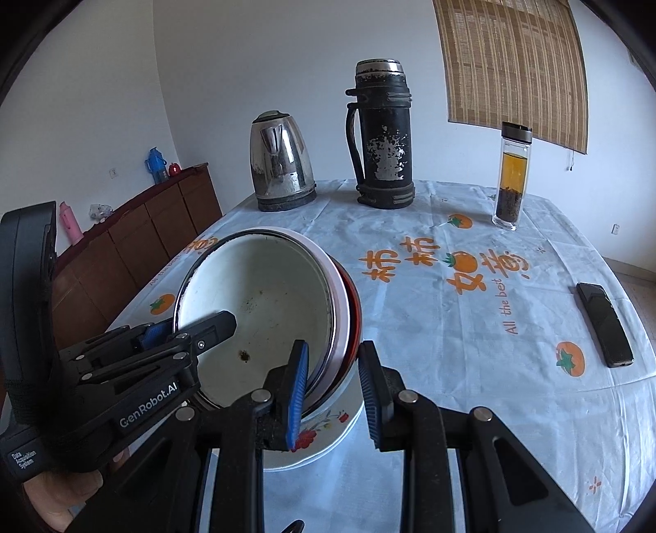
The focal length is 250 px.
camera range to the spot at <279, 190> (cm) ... 57.8
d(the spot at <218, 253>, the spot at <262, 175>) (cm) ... 49.1
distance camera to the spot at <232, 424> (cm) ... 6.3
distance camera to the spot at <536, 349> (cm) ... 21.3
